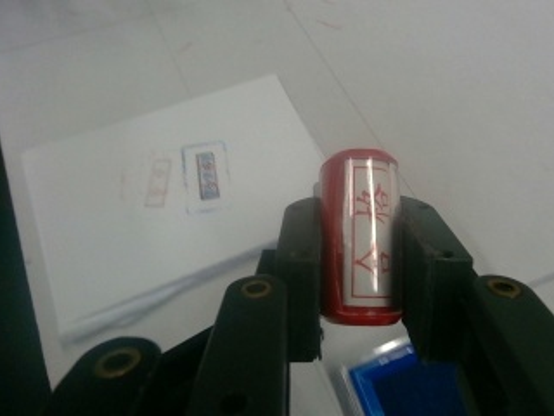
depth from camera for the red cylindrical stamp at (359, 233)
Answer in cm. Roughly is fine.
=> approx. 9 cm
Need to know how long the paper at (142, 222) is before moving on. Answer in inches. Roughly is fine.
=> approx. 6 in
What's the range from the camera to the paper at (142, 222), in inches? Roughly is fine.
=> approx. 7 in
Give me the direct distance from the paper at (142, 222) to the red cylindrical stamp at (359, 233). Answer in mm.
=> approx. 140 mm
